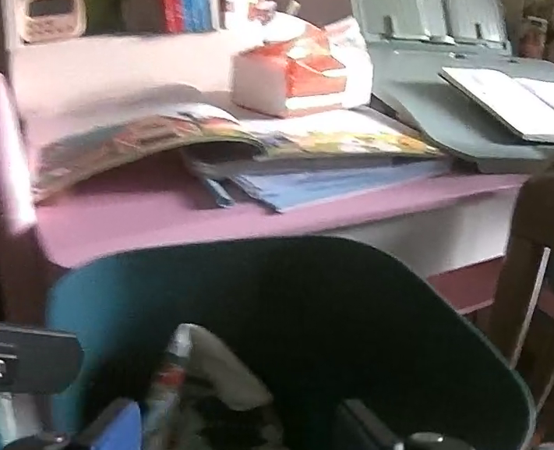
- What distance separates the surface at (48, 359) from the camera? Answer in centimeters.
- 15.5 centimeters
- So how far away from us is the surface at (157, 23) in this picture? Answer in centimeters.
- 67.4 centimeters
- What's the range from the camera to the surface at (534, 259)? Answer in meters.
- 0.513 meters
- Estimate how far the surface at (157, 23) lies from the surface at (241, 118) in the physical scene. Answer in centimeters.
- 20.3 centimeters
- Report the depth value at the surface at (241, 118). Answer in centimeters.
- 57.9 centimeters
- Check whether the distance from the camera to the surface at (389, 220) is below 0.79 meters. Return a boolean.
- true
